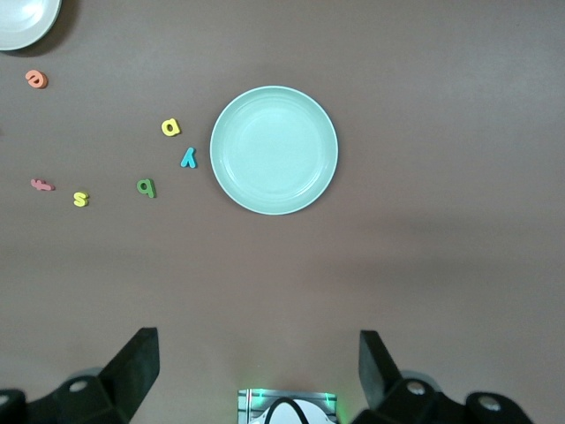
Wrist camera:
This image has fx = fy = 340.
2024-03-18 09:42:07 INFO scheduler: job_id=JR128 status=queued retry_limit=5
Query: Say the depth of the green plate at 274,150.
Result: 0.552m
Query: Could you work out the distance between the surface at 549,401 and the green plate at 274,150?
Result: 0.720m
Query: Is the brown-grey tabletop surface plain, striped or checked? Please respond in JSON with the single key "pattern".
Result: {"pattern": "plain"}
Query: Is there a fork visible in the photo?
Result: No, there is no fork visible in the photo.
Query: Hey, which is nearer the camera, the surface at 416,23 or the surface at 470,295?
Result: the surface at 416,23
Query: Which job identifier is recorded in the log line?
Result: JR128
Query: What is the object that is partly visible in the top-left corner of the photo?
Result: A white plate
